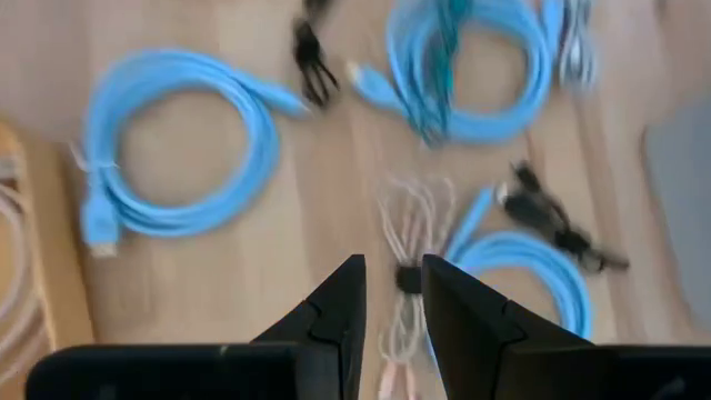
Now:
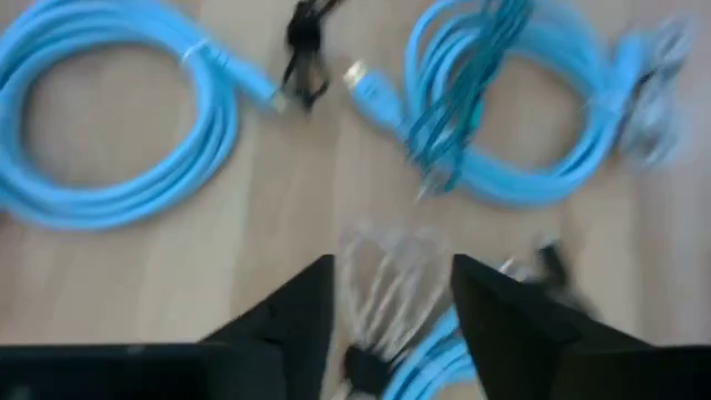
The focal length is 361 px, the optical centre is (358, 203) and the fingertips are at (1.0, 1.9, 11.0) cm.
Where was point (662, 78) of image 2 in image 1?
[580, 20]
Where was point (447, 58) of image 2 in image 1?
[417, 45]
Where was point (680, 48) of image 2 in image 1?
out of view
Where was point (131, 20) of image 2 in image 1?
[181, 72]
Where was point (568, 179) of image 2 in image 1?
[524, 113]
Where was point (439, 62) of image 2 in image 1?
[412, 49]
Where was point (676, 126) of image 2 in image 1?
[594, 56]
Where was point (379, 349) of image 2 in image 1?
[418, 263]
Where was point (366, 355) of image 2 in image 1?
[411, 268]
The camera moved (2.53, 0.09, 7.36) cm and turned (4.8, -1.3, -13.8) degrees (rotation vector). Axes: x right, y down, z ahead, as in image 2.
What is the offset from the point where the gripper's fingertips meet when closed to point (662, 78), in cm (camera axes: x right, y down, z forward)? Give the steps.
Match in image 1: (580, 20)
Lens distortion: small
With the camera's turn undone = (580, 20) rotated by (-4.8, 1.3, 13.8) degrees = (617, 111)
Disparity in x = 617 - 662 = -45 px
Pixels from centre = 617 - 358 = 259 px
Depth = (focal length × move right - pixels from centre × move ahead) / disparity = (361 × 2.53 - 259 × 7.36) / (-45) = (913.33 - 1906.24) / (-45) = -992.91 / (-45) = 22.1 cm
Right of the camera ≈ 18.9 cm
Down from the camera ≈ -7.8 cm
From the fingertips = (right, down, depth) - fingertips = (18.9, -7.8, 22.1) - (1.0, 1.9, 11.0) = (17.9, -9.7, 11.1) cm
Between the fingers? no
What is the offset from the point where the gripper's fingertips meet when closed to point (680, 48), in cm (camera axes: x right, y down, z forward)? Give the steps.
Match in image 1: out of view, so can't triangulate
Depth by eye ≈ 23.0 cm
Right of the camera ≈ 20.8 cm
Down from the camera ≈ -10.0 cm
From the fingertips = (right, down, depth) - fingertips = (20.8, -10.0, 23.0) - (1.0, 1.9, 11.0) = (19.8, -11.9, 12.0) cm
Between the fingers? no
